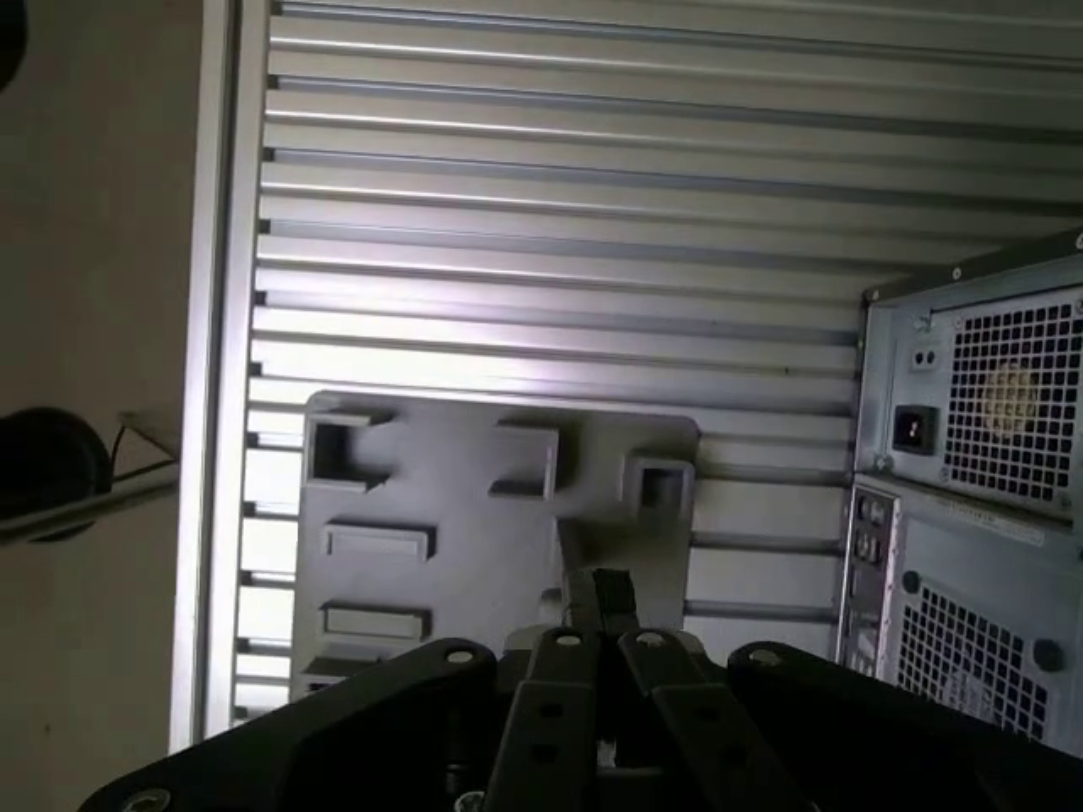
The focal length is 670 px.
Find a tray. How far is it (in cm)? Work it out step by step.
Pixel: (493, 506)
Opposite edges: (301, 543), (688, 565)
Size in the image = √((688 − 301)² + (565 − 543)²) = 388 px
True size ≈ 21.5 cm
Depth = focal length × true size / size in the image = 670 × 21.5 / 388 = 37.1 cm
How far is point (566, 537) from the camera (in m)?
0.36
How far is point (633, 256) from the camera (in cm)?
36.8
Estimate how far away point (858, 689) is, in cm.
10.1
